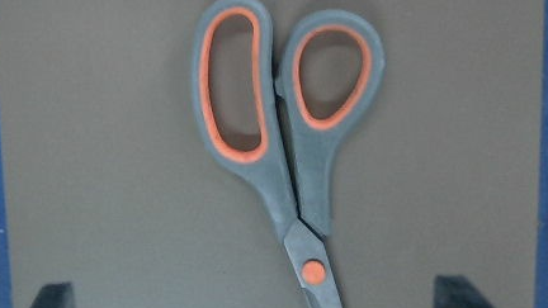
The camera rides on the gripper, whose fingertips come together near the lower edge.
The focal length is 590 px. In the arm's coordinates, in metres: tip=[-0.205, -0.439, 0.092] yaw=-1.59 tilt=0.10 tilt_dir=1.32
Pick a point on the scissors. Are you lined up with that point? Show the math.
Scissors: at (301, 221)
Spot straight below the gripper: (258, 198)
Error right in the picture ≈ 0.018 m
Error up in the picture ≈ -0.011 m
Picture right, in the arm's axes = (cos(yaw), sin(yaw)) = (cos(-1.59), sin(-1.59)) = (-0.019, -1.000)
Picture up, in the arm's axes = (-sin(yaw), cos(yaw)) = (1.000, -0.019)
Move = error right · picture right + error up · picture up = 0.018 · (-0.019, -1.000) + (-0.011) · (1.000, -0.019) = (-0.011, -0.018) m
Target = tip + move = (-0.205, -0.439) + (-0.011, -0.018) = (-0.216, -0.457) m
Distance to move = √((-0.011)² + (-0.018)²) = 0.021 m
Lined up (within 0.02 m)? 0.021 ≥ 0.02, so no
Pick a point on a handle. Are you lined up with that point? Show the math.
Handle: at (261, 166)
Spot straight below the gripper: (258, 198)
Error right in the picture ≈ 0.002 m
Error up in the picture ≈ 0.014 m
Picture right, in the arm's axes = (cos(yaw), sin(yaw)) = (cos(-1.59), sin(-1.59)) = (-0.019, -1.000)
Picture up, in the arm's axes = (-sin(yaw), cos(yaw)) = (1.000, -0.019)
Move = error right · picture right + error up · picture up = 0.002 · (-0.019, -1.000) + 0.014 · (1.000, -0.019) = (0.014, -0.002) m
Target = tip + move = (-0.205, -0.439) + (0.014, -0.002) = (-0.191, -0.441) m
Distance to move = √(0.014² + (-0.002)²) = 0.014 m
Lined up (within 0.02 m)? 0.014 < 0.02, so yes
